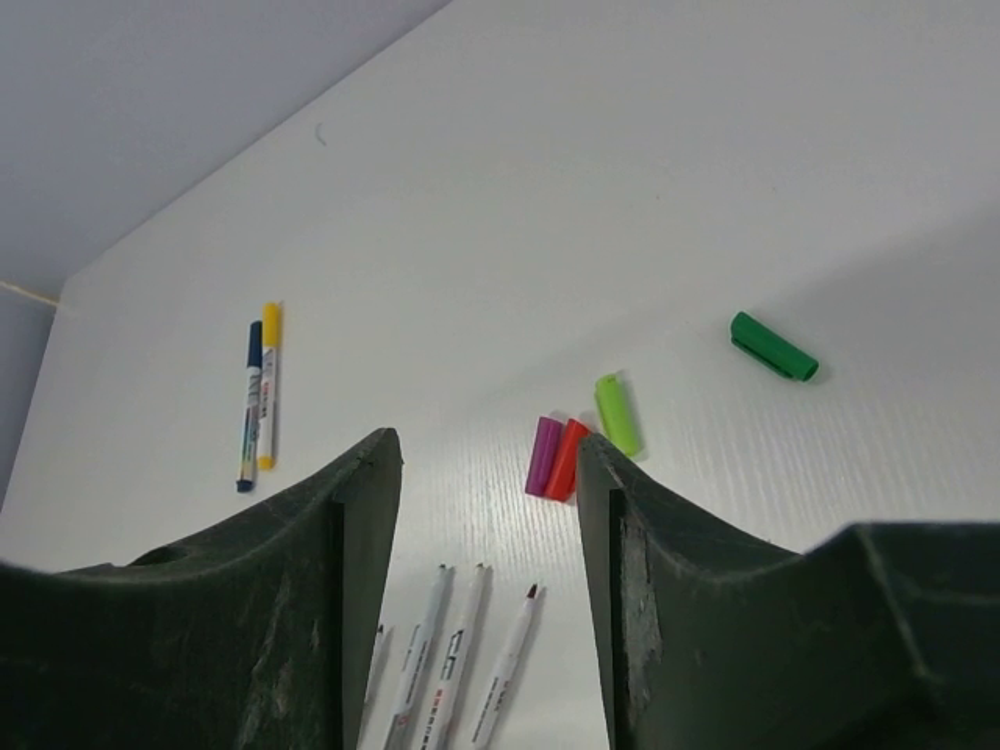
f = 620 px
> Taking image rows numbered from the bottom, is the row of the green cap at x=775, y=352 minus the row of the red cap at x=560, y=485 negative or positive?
positive
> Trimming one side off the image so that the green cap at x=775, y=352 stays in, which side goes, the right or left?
left
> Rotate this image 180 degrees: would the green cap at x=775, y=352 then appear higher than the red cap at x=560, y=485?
no
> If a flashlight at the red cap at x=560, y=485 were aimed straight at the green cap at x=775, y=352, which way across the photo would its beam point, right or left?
right
